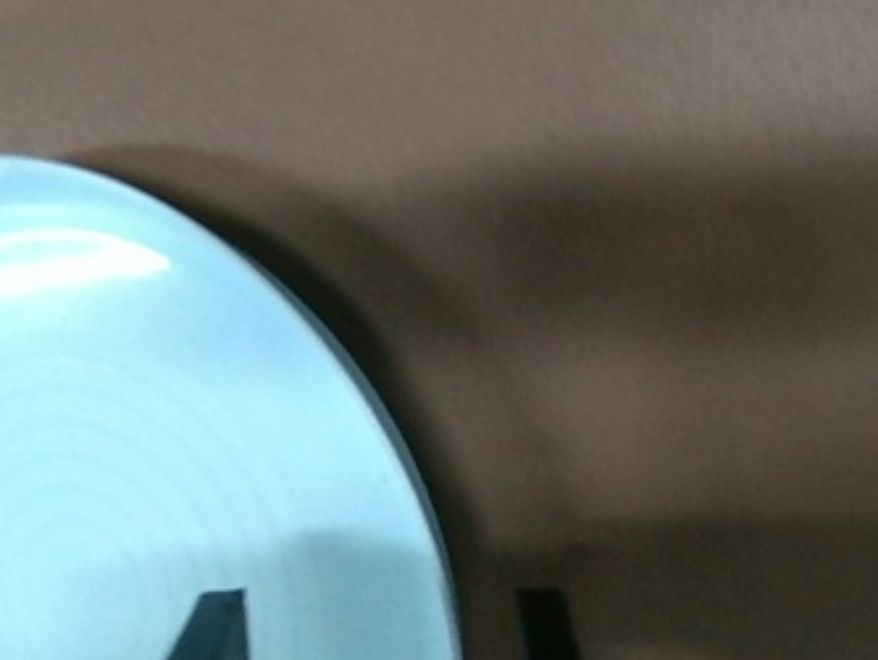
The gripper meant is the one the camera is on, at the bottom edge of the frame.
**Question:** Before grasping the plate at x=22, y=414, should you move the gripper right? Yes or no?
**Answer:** No

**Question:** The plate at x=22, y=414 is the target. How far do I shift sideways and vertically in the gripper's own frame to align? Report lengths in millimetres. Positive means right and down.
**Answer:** -79, -23

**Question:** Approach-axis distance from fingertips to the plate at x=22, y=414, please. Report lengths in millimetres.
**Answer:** 57

